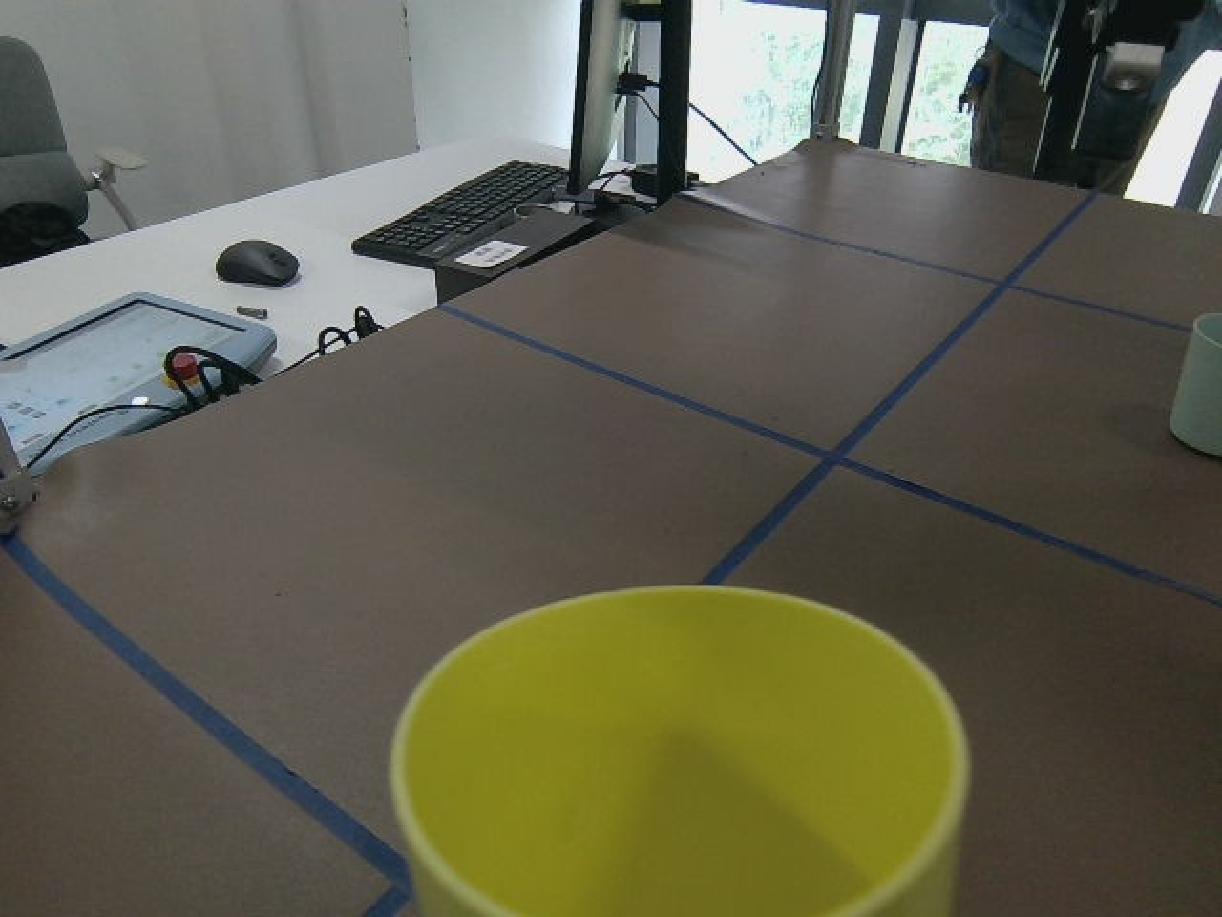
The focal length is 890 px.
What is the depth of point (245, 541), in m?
0.535
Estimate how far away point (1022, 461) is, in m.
0.624
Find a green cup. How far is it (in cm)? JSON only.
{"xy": [1198, 396], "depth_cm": 62.0}
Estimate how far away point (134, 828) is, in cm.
37.7
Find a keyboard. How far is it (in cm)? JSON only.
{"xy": [472, 209], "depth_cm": 128.7}
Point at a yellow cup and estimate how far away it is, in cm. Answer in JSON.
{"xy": [673, 749], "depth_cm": 13.4}
